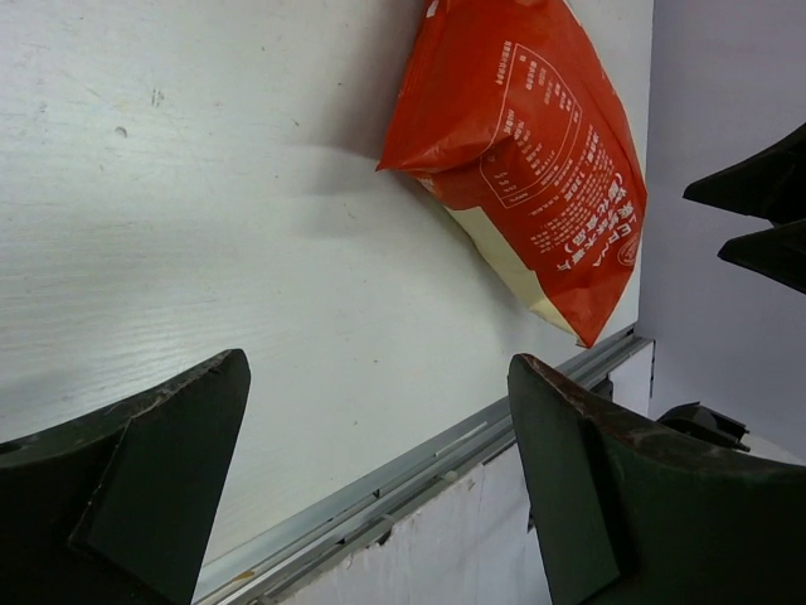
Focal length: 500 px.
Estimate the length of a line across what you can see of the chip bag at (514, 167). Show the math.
True size: about 12.2 cm
Edge pixels: (461, 225), (603, 72)
Size in the image = sqrt((603 - 461)^2 + (225 - 72)^2) = 209 px
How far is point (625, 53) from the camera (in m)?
0.56
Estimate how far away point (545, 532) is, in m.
0.11
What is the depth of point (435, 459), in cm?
37.1
